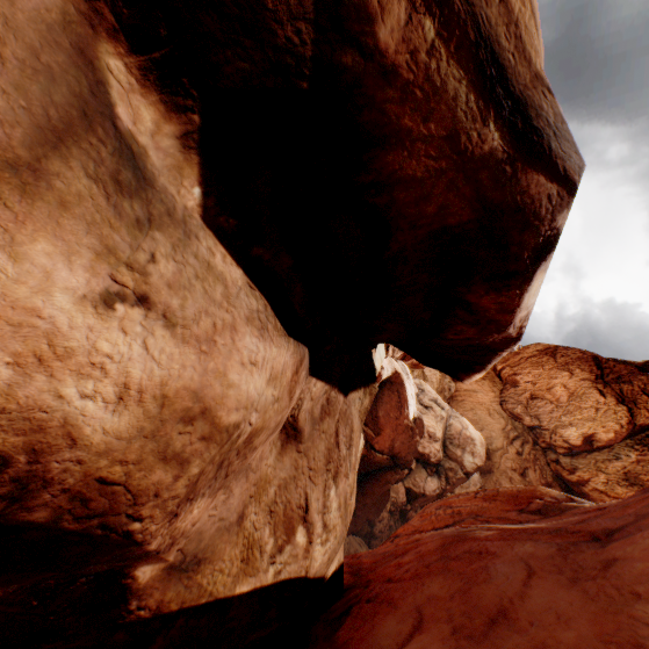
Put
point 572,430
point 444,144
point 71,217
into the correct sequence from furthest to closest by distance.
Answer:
point 572,430 > point 444,144 > point 71,217

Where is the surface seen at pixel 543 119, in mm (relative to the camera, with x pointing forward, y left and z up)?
(3104, -1927, 1807)

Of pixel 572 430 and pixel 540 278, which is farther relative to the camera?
pixel 572 430

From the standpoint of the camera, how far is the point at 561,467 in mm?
33893

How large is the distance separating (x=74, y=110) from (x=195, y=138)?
2.31ft

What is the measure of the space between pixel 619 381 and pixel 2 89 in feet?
144

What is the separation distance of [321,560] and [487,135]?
15.8ft

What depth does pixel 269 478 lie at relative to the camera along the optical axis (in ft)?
12.8

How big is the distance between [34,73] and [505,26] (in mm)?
3071

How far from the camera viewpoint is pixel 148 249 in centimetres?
182

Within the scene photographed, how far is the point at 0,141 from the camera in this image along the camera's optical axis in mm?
1182

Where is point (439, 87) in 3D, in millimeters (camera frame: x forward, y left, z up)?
(2285, -736, 1518)

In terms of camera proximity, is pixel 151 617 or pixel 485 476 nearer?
pixel 151 617

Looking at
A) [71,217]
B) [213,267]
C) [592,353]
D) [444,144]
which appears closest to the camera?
[71,217]

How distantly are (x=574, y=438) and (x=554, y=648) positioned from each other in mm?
35978

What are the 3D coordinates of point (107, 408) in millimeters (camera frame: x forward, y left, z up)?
(1644, 922, -352)

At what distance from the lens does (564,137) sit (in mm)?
3264

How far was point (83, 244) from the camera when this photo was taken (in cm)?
149

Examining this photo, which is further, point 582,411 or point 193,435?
point 582,411

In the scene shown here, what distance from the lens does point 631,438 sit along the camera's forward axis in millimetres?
30785

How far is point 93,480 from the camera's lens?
1.66 m

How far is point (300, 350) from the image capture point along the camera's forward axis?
10.7ft

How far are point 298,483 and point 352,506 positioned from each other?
1664 mm
